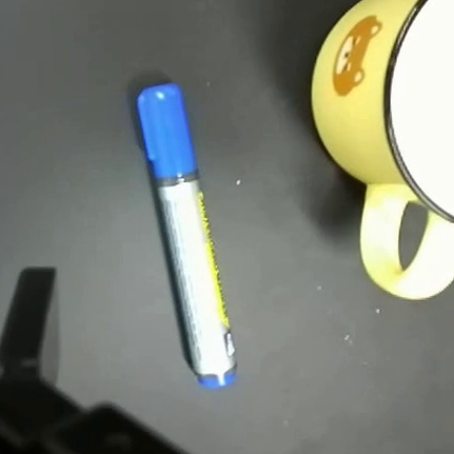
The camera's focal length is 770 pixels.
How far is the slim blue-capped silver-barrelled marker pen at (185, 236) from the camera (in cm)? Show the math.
Real size ≈ 13.0 cm
Endpoints: (155, 86), (217, 387)
Apparent size = sqrt((217 - 155)^2 + (387 - 86)^2) = 307 px
Depth = focal length * real size / apparent size = 770 * 13.0 / 307 = 32.6 cm
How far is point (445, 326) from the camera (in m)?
0.353
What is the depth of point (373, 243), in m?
0.312
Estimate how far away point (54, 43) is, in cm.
31.1
